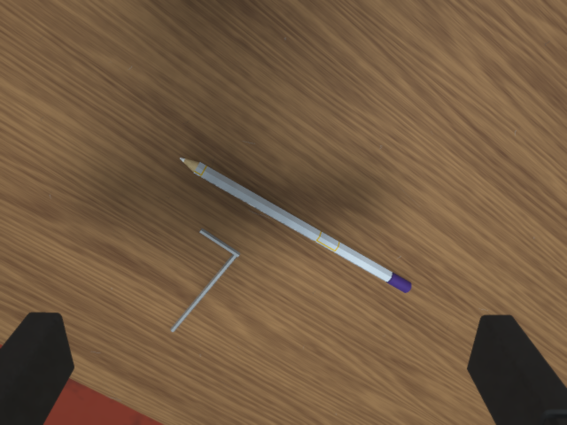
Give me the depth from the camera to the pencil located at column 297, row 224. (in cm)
23.3
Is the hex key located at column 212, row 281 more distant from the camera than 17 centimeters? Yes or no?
Yes.
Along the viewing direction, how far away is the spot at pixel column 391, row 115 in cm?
21.5
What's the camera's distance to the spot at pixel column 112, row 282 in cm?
25.8
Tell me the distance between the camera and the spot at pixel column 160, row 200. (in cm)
23.5
